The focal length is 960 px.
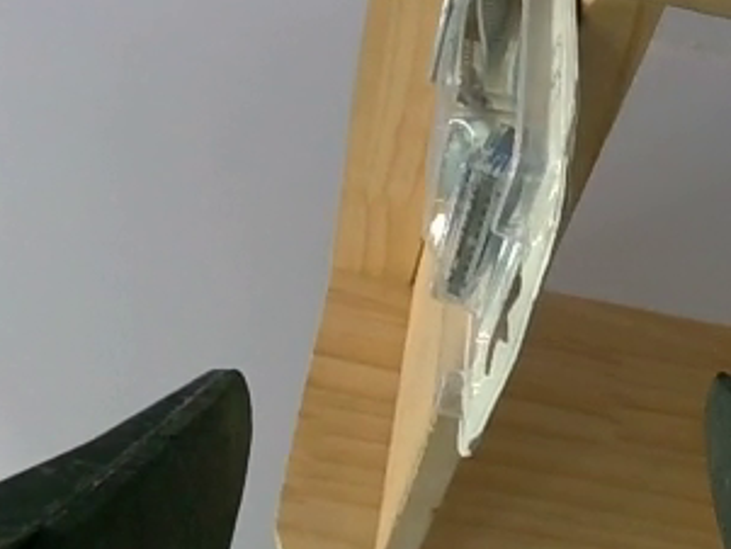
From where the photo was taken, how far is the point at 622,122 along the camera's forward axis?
71.2cm

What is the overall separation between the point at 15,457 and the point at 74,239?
0.156 metres

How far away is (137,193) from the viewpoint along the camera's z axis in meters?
0.709

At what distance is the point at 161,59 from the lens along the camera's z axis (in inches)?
28.26

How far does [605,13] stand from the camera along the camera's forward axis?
0.172 metres

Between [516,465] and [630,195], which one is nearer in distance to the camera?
[516,465]

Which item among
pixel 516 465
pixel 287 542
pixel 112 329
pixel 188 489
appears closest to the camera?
pixel 188 489

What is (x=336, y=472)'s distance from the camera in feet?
1.651

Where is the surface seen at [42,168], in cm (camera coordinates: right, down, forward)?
(-22.8, -7.6, 71.0)

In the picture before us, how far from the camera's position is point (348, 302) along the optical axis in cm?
56.4

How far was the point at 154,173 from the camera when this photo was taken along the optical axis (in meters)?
0.711

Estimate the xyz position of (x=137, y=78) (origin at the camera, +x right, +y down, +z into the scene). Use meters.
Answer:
(-0.164, -0.143, 0.716)

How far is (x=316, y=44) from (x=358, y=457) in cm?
34.1

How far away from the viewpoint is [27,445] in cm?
69.4

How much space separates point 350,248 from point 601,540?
214 mm

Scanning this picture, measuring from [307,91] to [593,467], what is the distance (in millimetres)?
354

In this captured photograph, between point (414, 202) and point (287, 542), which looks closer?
point (287, 542)

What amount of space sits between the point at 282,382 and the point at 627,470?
0.887 feet

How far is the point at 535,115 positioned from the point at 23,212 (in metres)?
0.595

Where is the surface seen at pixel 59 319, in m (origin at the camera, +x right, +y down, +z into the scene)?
(-0.213, 0.031, 0.701)

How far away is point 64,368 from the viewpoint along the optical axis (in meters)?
0.698

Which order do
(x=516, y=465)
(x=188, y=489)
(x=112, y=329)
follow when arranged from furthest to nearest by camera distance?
1. (x=112, y=329)
2. (x=516, y=465)
3. (x=188, y=489)
